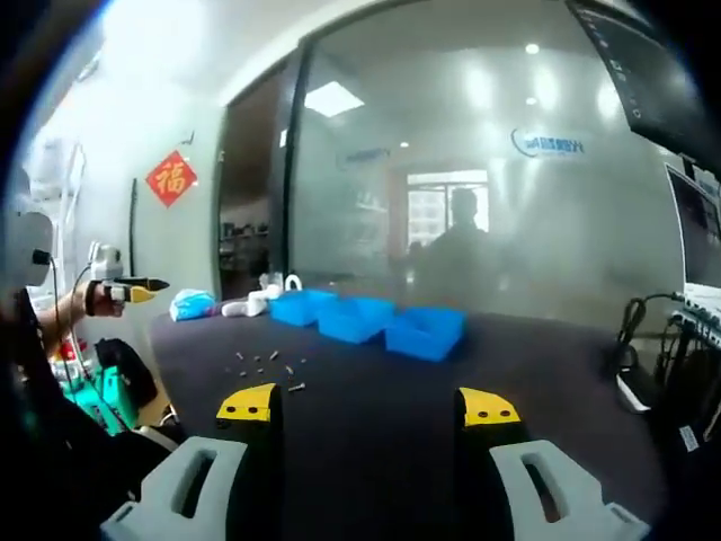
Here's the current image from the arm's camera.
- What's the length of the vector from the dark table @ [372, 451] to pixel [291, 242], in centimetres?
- Approximately 99.3 centimetres.
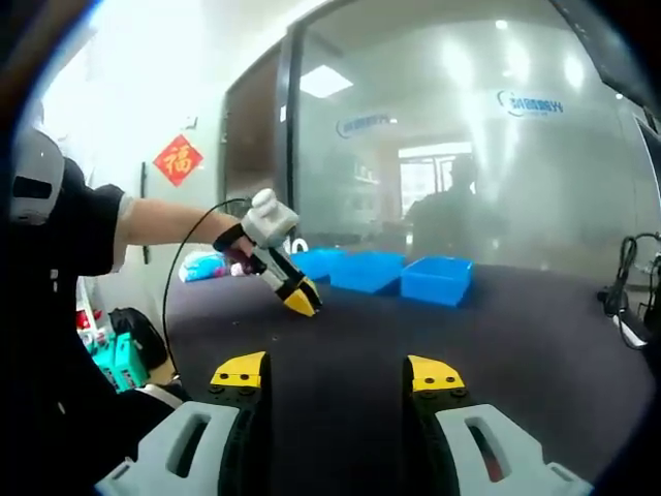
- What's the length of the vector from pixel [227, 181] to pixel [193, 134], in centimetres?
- Approximately 54.3 centimetres.
